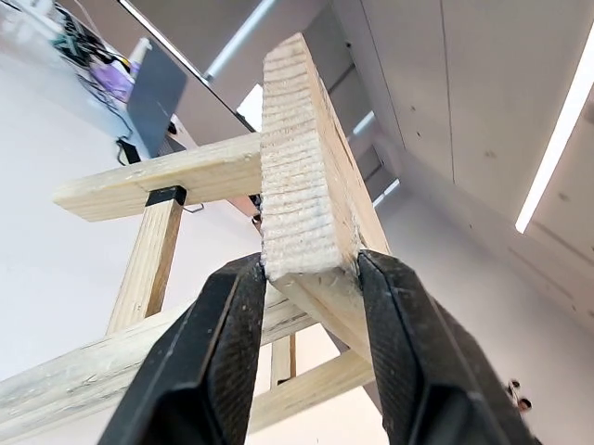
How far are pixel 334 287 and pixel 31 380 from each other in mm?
141

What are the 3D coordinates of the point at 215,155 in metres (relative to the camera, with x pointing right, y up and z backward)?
(-0.049, 0.047, -0.155)

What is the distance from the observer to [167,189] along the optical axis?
0.543ft

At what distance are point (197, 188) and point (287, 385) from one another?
0.131 m

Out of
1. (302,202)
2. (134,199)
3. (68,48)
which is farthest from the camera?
(68,48)

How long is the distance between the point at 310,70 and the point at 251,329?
13.2 centimetres

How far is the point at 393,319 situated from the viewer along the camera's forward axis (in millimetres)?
63

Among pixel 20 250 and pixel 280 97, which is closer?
pixel 280 97

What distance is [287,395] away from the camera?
0.170 meters

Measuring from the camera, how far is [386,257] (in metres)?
0.087

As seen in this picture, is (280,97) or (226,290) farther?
(280,97)

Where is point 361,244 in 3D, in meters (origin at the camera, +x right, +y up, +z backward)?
(0.024, -0.002, -0.117)

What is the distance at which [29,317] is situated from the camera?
0.259 meters

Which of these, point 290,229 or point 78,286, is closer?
point 290,229

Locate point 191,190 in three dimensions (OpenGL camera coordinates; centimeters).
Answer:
(-6.8, 3.0, -16.8)

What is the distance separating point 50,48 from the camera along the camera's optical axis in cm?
80.0

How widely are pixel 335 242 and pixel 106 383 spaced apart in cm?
11.0

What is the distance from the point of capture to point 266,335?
11.2cm

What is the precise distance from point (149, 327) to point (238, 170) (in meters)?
0.089

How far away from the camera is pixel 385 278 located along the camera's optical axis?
0.072 meters

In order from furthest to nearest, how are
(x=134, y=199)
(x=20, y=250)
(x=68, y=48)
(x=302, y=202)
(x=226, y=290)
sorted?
1. (x=68, y=48)
2. (x=20, y=250)
3. (x=134, y=199)
4. (x=302, y=202)
5. (x=226, y=290)

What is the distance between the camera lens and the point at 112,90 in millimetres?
891

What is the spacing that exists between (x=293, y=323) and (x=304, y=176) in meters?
0.058
